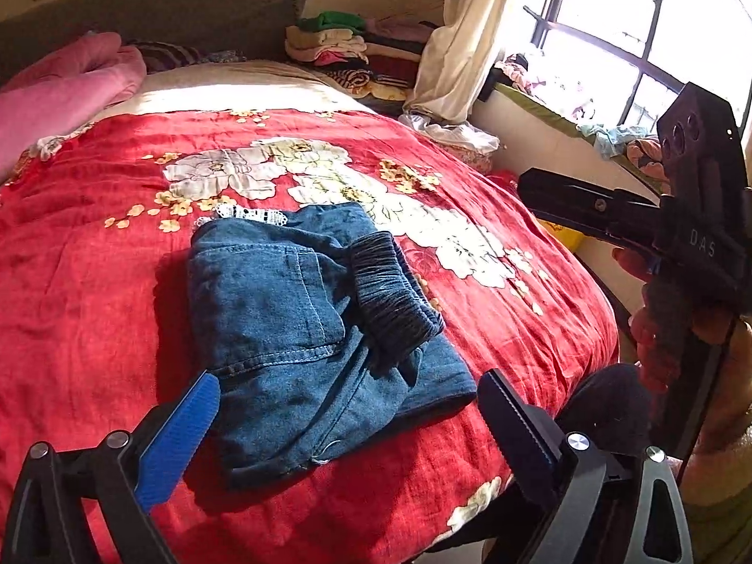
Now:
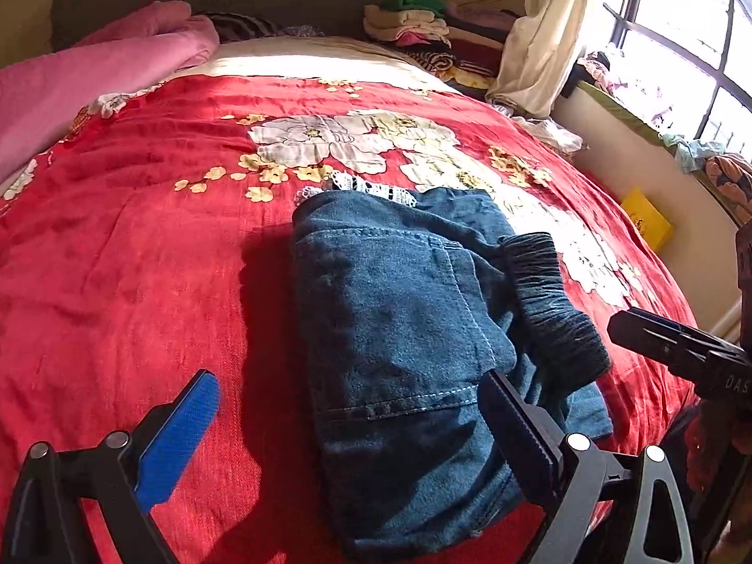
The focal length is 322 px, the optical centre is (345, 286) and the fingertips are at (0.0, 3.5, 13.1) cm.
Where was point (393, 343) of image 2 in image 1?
[245, 322]
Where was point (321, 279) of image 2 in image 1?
[202, 285]
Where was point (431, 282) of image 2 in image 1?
[280, 279]
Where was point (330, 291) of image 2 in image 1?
[207, 292]
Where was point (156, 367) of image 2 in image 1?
[97, 362]
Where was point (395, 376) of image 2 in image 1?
[245, 343]
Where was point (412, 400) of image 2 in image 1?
[257, 358]
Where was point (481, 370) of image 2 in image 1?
[311, 337]
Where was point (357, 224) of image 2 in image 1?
[231, 243]
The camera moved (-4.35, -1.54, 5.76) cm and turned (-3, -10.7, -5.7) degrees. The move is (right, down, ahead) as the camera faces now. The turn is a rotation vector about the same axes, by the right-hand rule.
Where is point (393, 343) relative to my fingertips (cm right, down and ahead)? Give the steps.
Same point in image 1: (245, 322)
Lens distortion: too large to triangulate
Depth: about 12.5 cm
Right of the camera = (x - centre x) * depth / focal length = (393 - 345) * 12.5 / 322 = 1.9 cm
Down from the camera = (y - centre y) * depth / focal length = (343 - 286) * 12.5 / 322 = 2.2 cm
From the fingertips = (right, down, depth) - fingertips = (1.9, 2.2, 12.5) - (0.0, 3.5, 13.1) = (1.9, -1.3, -0.6) cm
Would the fingertips close on that exact spot? maybe
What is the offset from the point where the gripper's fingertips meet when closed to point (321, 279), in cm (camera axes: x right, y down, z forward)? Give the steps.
Same point in image 1: (202, 285)
Lens distortion: too large to triangulate
Depth: about 15.5 cm
Right of the camera = (x - centre x) * depth / focal length = (321 - 345) * 15.5 / 322 = -1.2 cm
Down from the camera = (y - centre y) * depth / focal length = (279 - 286) * 15.5 / 322 = -0.3 cm
From the fingertips = (right, down, depth) - fingertips = (-1.2, -0.3, 15.5) - (0.0, 3.5, 13.1) = (-1.2, -3.8, 2.4) cm
Would the fingertips close on that exact spot? no
